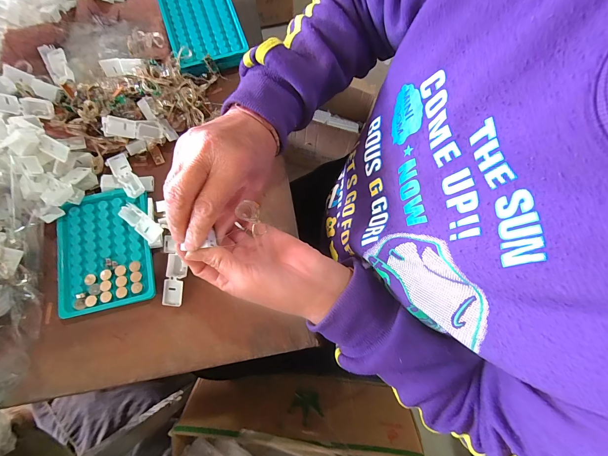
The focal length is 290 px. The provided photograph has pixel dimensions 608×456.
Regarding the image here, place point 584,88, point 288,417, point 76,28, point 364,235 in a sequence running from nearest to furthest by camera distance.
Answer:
point 584,88, point 364,235, point 76,28, point 288,417

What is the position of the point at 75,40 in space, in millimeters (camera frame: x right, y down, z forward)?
(-306, -252, 388)

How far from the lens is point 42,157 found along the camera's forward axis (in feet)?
1.049

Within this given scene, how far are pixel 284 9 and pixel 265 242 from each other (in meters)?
1.339

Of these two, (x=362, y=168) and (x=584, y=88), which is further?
(x=362, y=168)

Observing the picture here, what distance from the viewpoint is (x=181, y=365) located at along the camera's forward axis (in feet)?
0.965

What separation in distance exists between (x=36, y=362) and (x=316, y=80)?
1.298 ft

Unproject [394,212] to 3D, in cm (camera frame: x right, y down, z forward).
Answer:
(7.7, -1.3, 24.9)

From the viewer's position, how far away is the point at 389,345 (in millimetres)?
233

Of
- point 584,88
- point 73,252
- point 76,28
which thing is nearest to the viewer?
point 584,88

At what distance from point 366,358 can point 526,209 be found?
163mm

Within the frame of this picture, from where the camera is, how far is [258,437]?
1.555 ft

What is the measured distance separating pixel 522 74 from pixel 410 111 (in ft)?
0.266

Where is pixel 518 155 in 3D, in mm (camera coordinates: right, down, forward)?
(117, -40, 158)

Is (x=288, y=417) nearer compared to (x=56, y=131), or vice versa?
(x=56, y=131)

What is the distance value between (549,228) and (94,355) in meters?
0.400

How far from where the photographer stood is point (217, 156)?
0.205 m

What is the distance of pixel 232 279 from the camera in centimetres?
23.1

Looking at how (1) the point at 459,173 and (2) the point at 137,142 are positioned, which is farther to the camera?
(2) the point at 137,142

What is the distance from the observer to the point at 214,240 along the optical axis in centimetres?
23.9

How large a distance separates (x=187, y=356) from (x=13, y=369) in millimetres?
168

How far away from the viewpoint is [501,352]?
0.611ft

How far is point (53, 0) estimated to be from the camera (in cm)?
37.6
